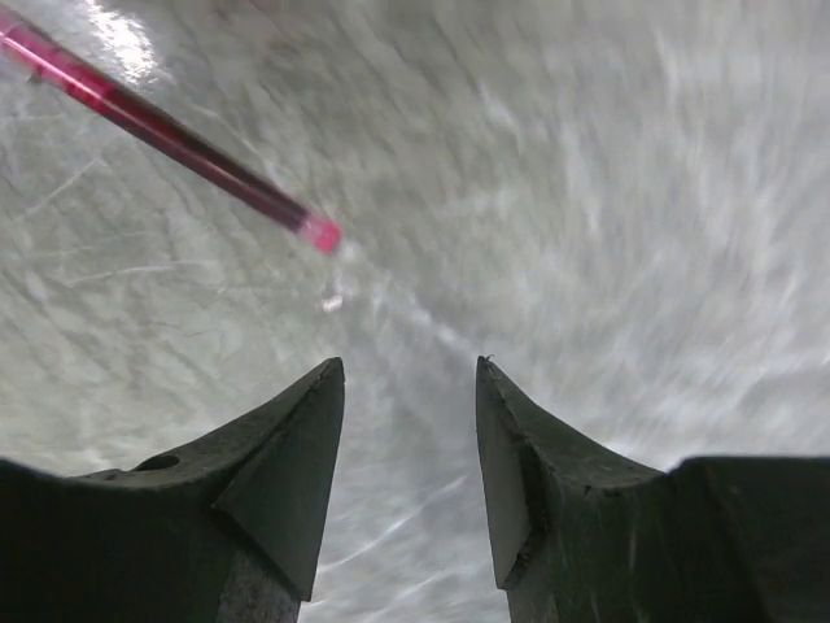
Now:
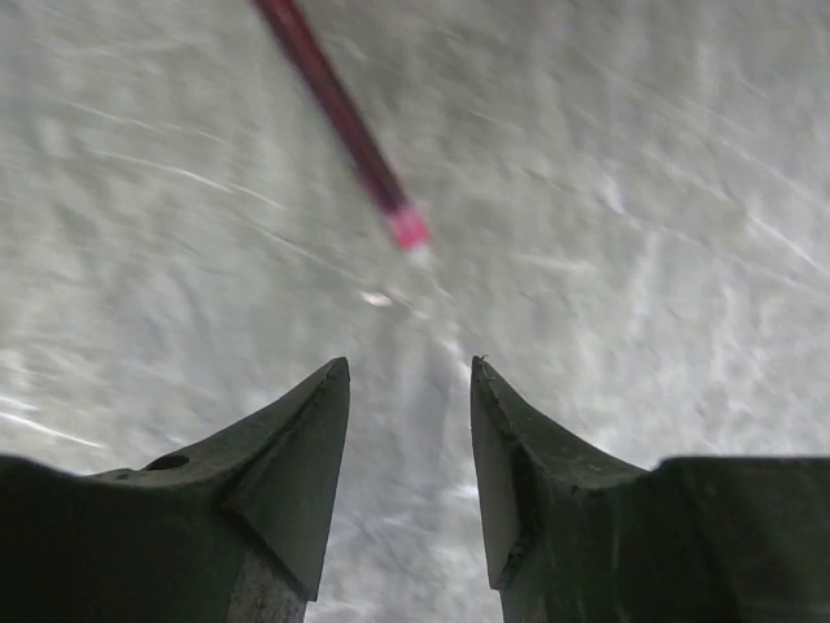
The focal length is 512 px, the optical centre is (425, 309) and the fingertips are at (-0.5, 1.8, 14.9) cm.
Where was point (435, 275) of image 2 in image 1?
[369, 261]
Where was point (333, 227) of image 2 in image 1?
[266, 259]
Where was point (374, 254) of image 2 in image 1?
[308, 266]
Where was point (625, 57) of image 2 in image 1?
out of view
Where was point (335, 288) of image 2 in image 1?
[294, 309]
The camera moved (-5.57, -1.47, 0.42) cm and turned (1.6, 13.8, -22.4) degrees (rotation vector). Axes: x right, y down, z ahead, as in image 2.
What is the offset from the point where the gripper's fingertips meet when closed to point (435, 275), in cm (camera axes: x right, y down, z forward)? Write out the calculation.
Match in image 1: (369, 261)
Lens distortion: small
Without the rotation = (369, 261) rotated by (-1.6, -13.8, 22.4) degrees = (263, 230)
Disparity in x = 263 - 435 = -172 px
Pixels from centre = 263 - 425 = -162 px
Depth = (focal length * move right - pixels from centre * move ahead) / disparity = (512 * (-5.57) - (-162) * 0.42) / (-172) = (-2851.84 - (-68.04)) / (-172) = -2783.8 / (-172) = 16.2 cm
Right of the camera = (x - centre x) * depth / focal length = (435 - 425) * 16.2 / 512 = 0.3 cm
Down from the camera = (y - centre y) * depth / focal length = (275 - 309) * 16.2 / 512 = -1.1 cm
Offset = (right, down, depth) - fingertips = (0.3, -1.1, 16.2) - (-0.5, 1.8, 14.9) = (0.8, -2.9, 1.3) cm
Between the fingers? no
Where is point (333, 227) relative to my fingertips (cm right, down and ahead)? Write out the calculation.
Match in image 1: (266, 259)
Lens distortion: small
Without the rotation = (266, 259) rotated by (-1.6, -13.8, 22.4) degrees = (154, 181)
Disparity in x = 154 - 333 = -179 px
Pixels from centre = 154 - 425 = -271 px
Depth = (focal length * move right - pixels from centre * move ahead) / disparity = (512 * (-5.57) - (-271) * 0.42) / (-179) = (-2851.84 - (-113.82)) / (-179) = -2738.02 / (-179) = 15.3 cm
Right of the camera = (x - centre x) * depth / focal length = (333 - 425) * 15.3 / 512 = -2.7 cm
Down from the camera = (y - centre y) * depth / focal length = (227 - 309) * 15.3 / 512 = -2.5 cm
Offset = (right, down, depth) - fingertips = (-2.7, -2.5, 15.3) - (-0.5, 1.8, 14.9) = (-2.2, -4.3, 0.4) cm
Between the fingers? no
